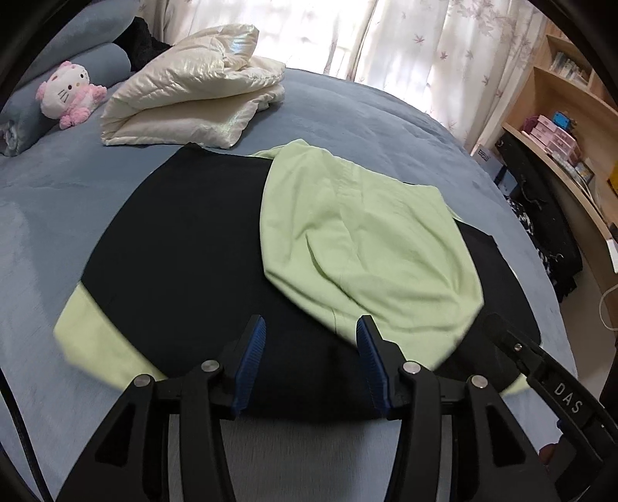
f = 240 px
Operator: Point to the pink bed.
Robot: Can't see any pink bed.
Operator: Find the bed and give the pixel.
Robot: (348,116)
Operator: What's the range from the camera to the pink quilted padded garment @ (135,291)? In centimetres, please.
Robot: Pink quilted padded garment not visible.
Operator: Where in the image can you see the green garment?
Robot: (371,251)
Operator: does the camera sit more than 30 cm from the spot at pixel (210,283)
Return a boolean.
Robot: False
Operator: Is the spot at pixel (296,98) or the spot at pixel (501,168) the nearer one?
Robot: spot at pixel (296,98)
